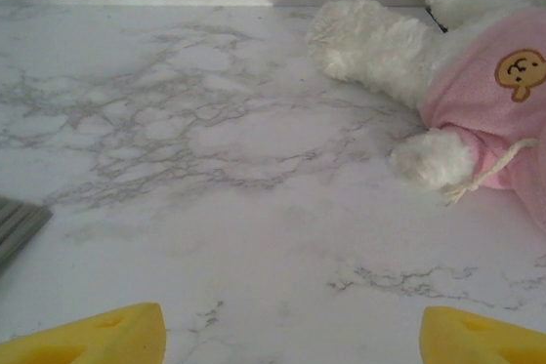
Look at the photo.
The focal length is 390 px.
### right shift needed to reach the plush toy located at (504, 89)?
Yes

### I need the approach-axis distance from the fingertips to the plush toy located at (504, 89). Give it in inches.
7.4 inches ahead.

